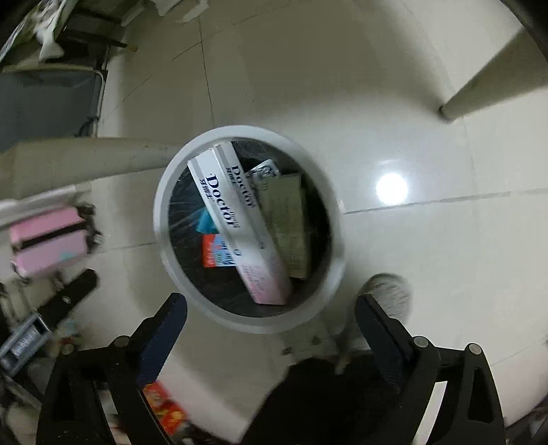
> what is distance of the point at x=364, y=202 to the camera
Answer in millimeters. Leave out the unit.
497
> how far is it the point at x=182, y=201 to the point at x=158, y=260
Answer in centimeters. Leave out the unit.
48.1
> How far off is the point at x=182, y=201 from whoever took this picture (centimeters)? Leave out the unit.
31.3
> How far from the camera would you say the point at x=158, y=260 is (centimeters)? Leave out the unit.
68.0
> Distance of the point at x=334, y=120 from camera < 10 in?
No.
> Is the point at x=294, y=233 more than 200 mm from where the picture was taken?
Yes.
